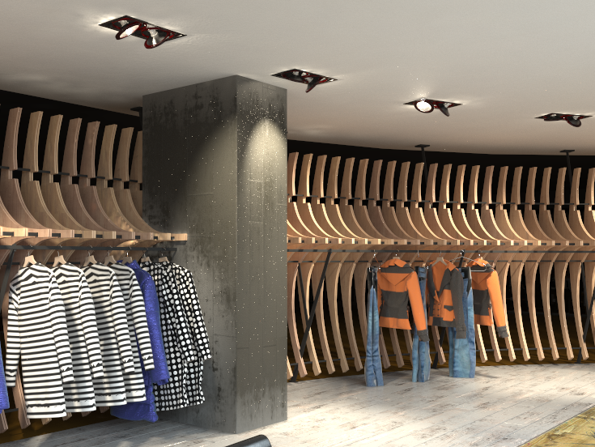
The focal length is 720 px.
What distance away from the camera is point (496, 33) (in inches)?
183

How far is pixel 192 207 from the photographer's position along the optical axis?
584cm

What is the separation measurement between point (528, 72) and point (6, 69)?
13.0ft

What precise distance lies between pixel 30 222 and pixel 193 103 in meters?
1.62

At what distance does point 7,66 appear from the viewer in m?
5.27

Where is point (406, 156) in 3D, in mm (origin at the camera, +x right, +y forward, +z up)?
(1669, 11134, 1021)

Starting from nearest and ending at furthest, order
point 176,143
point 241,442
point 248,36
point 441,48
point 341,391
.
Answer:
point 241,442 → point 248,36 → point 441,48 → point 176,143 → point 341,391

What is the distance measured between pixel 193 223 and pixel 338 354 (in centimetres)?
303

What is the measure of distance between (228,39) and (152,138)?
1.74 m

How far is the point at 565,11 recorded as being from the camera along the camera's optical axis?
14.0 feet

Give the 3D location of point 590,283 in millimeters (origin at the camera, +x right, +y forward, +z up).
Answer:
(3781, 9462, -783)

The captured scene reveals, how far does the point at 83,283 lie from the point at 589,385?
5.59m

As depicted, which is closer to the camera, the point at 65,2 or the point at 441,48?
the point at 65,2

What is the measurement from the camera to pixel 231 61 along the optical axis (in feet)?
17.1

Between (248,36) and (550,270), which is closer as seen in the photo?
(248,36)

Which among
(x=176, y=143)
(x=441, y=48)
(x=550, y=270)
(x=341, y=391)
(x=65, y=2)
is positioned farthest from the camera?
(x=550, y=270)

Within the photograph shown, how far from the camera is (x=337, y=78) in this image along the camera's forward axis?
226 inches

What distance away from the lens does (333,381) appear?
7824 mm

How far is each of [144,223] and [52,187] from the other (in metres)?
0.84

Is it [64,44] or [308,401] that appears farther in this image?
[308,401]

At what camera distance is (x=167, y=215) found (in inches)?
237

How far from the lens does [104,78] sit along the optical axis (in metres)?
5.64

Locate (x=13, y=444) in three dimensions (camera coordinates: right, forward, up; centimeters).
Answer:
(-207, 508, -160)
